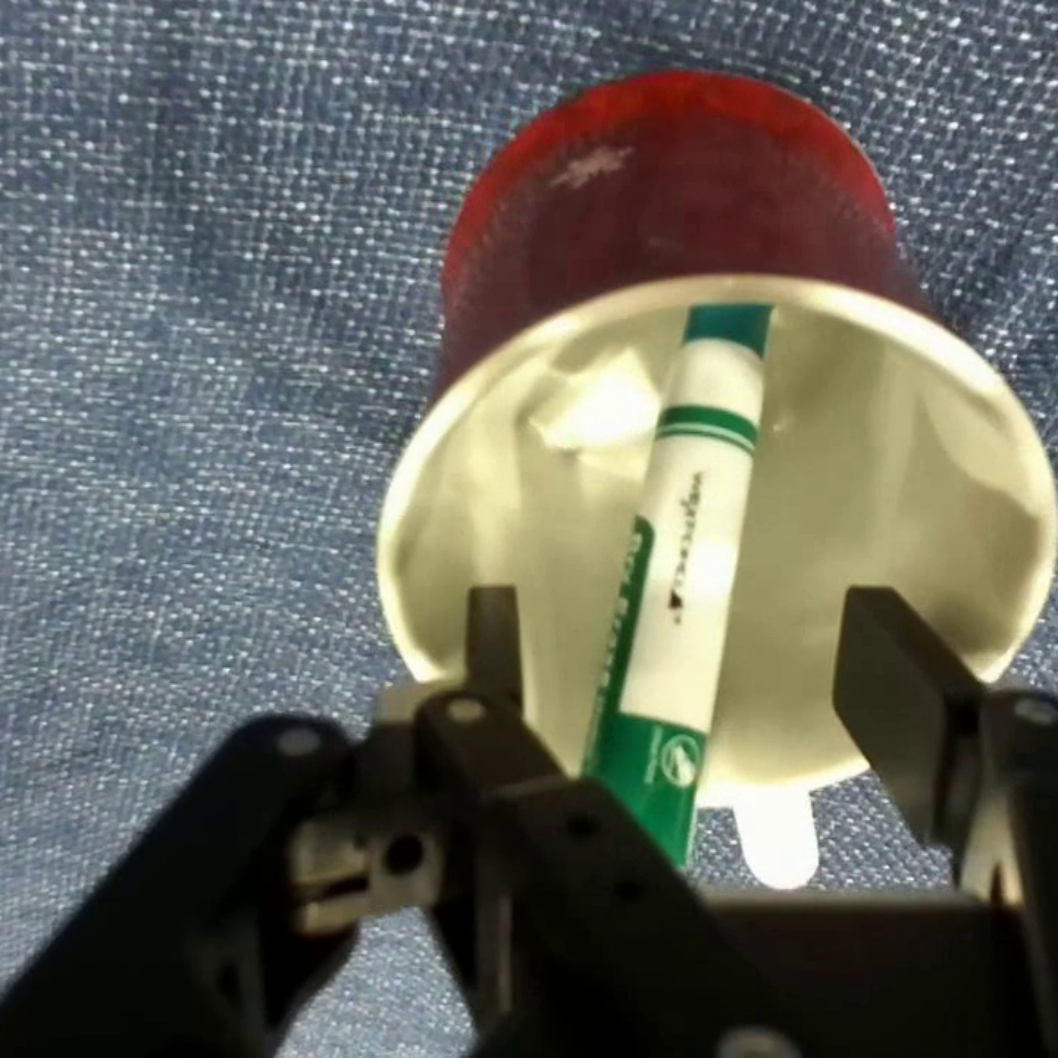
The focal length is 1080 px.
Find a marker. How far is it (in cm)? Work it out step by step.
Position in the image: (697, 542)
Opposite edges: (628, 569), (732, 587)
Size in pixels = sqrt((732 - 628)^2 + (587 - 569)^2) = 106 px
Actual size: about 1.6 cm
Distance from the camera = focal length * actual size / size in pixels = 1080 * 1.6 / 106 = 16.3 cm
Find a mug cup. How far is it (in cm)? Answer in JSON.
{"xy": [664, 207], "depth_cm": 15.3}
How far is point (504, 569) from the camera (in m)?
0.19
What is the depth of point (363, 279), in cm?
22.0
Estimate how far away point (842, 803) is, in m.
0.30
